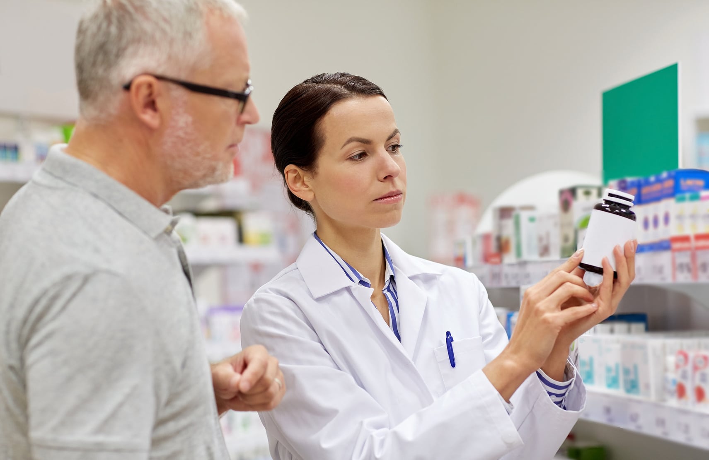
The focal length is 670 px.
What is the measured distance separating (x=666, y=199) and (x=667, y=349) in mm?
487

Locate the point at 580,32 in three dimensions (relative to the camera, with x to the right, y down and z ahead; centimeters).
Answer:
(177, -155, 520)

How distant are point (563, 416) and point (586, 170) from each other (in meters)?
3.75

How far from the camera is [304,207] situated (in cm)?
213

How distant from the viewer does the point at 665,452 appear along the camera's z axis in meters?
2.48

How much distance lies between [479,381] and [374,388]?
0.91 feet

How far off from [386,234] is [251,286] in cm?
145

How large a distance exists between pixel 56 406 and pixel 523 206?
2.30 meters

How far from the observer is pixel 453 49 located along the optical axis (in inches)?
265

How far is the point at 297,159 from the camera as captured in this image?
6.25 ft

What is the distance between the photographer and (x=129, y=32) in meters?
1.11

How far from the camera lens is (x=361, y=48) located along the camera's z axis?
256 inches

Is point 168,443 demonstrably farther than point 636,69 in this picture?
No

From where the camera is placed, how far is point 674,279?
2010 millimetres

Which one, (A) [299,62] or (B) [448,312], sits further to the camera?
(A) [299,62]

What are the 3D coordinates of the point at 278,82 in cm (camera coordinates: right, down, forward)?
(-67, -131, 589)

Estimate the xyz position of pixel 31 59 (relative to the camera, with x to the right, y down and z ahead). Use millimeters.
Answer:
(-2104, -1109, 4332)

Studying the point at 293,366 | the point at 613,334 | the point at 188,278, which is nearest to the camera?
the point at 188,278

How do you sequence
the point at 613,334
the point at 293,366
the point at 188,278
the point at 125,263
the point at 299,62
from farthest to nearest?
the point at 299,62 → the point at 613,334 → the point at 293,366 → the point at 188,278 → the point at 125,263

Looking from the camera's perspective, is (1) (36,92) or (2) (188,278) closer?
(2) (188,278)

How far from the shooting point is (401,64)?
682cm

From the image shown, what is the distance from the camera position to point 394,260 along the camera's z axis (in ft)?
6.54

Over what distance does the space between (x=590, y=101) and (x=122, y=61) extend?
4.67 metres
